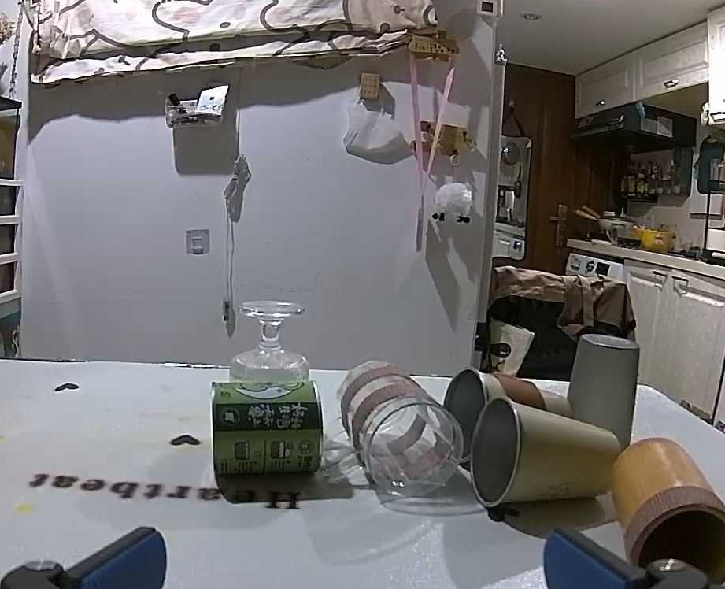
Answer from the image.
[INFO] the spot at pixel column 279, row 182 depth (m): 1.29
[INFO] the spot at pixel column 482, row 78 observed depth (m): 1.27
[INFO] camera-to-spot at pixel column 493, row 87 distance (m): 1.28
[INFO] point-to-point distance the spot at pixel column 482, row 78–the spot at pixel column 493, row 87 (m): 0.04
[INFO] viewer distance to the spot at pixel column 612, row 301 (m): 1.44
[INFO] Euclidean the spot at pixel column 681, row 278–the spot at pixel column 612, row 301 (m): 0.94
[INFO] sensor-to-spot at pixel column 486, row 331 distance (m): 1.42
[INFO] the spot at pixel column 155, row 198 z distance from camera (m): 1.28
